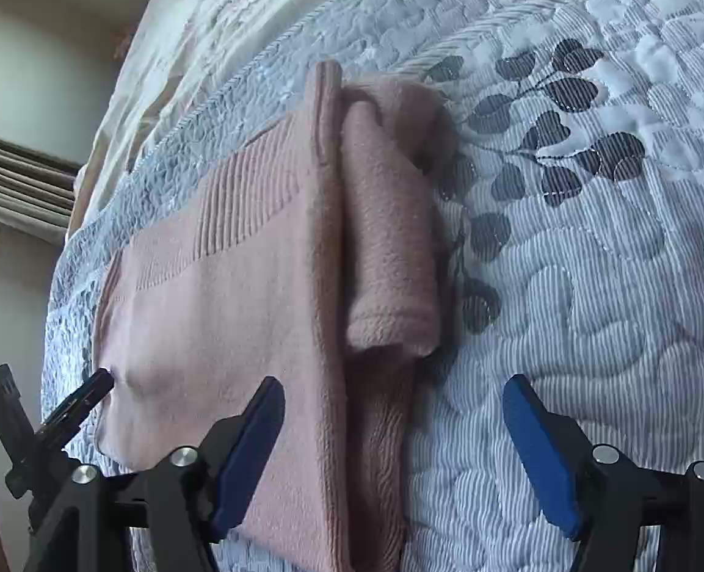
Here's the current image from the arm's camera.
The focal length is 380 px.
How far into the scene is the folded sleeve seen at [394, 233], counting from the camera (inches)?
5.5
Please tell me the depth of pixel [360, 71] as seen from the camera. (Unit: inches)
9.1
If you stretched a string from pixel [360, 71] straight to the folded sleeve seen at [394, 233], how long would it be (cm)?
15.9
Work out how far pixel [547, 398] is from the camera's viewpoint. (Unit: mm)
106
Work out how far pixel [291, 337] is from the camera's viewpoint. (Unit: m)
0.182
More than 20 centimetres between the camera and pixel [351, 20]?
yes
